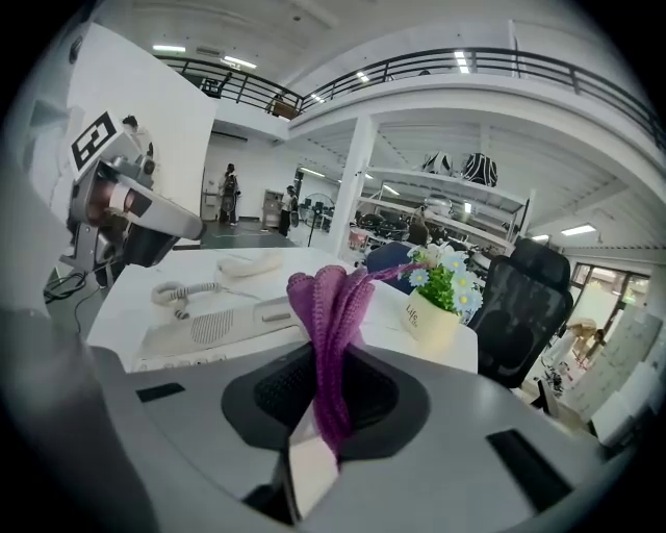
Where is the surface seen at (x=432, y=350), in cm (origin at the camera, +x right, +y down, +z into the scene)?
(19.5, 16.6, 24.9)

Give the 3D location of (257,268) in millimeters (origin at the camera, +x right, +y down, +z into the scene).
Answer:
(-184, 10, 375)

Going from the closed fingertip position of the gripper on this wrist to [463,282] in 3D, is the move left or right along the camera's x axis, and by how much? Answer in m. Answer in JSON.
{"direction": "right", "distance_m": 0.207}

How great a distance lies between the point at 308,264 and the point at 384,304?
27.6cm

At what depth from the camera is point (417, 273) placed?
0.865 ft

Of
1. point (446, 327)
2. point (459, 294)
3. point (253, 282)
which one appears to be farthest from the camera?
point (253, 282)

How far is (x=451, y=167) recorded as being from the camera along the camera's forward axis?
1.318 metres

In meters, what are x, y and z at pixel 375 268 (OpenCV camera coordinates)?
(0.330, 0.030, 1.143)

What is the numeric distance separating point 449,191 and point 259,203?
16.438ft

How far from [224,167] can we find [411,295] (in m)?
5.195

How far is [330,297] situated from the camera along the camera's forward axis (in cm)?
10.0

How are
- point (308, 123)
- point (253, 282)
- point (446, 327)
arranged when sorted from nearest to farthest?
point (446, 327)
point (253, 282)
point (308, 123)

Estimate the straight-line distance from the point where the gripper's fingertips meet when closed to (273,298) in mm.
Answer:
226

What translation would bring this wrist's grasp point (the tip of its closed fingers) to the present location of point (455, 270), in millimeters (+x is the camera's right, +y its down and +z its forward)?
(210, -43, 110)

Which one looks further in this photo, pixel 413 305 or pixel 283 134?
pixel 283 134

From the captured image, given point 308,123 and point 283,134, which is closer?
point 308,123

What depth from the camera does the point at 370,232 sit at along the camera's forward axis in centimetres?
202.3

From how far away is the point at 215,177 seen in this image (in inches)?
134.07

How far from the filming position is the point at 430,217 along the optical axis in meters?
1.391

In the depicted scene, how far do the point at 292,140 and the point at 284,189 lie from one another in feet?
6.358

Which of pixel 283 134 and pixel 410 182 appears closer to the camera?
pixel 410 182

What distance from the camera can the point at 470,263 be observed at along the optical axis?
1.293 metres

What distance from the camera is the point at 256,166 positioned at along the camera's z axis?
405.0 centimetres

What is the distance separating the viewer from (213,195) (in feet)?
11.472

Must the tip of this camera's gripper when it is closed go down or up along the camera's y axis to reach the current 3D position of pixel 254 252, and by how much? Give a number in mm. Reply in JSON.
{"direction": "up", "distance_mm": 94}

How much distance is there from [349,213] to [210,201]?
12.748ft

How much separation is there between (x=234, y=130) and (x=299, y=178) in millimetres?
2547
